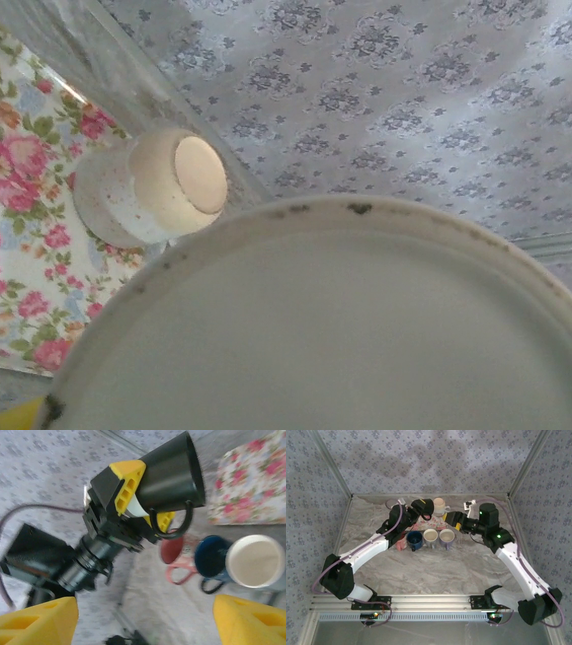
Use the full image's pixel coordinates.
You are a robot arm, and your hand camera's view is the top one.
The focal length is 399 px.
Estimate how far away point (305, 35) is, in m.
0.418
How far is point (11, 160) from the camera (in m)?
0.280
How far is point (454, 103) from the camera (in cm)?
48.3
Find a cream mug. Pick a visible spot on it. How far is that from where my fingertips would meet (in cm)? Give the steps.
Where the fingertips would meet: at (331, 393), depth ≈ 9.3 cm
Cream mug: at (149, 188), depth ≈ 29.2 cm
Ahead = object depth − fingertip depth = 29.2 − 9.3 = 19.9 cm
Right of the fingertips ≈ -13.1 cm
Down from the fingertips ≈ -7.6 cm
Straight-line distance = √(ahead² + right² + down²) = √(19.9² + (-13.1)² + (-7.6)²) = 25.0 cm
